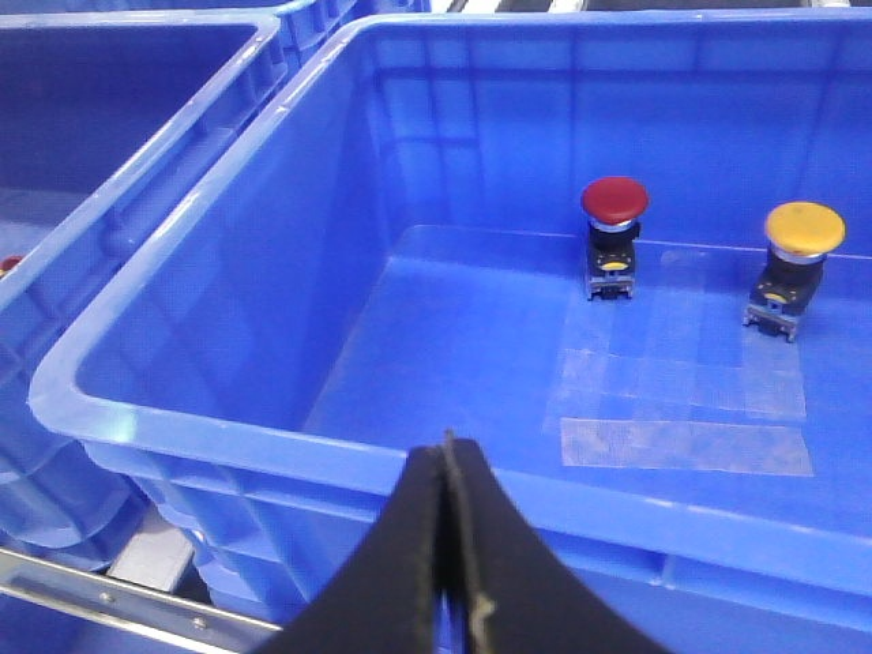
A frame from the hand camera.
the red button @ 615,199 - width	38 mm
the yellow button @ 805,228–the red button @ 615,199 distance	101 mm
the yellow button @ 805,228 distance from lens	360 mm
range to the red button @ 615,199	403 mm
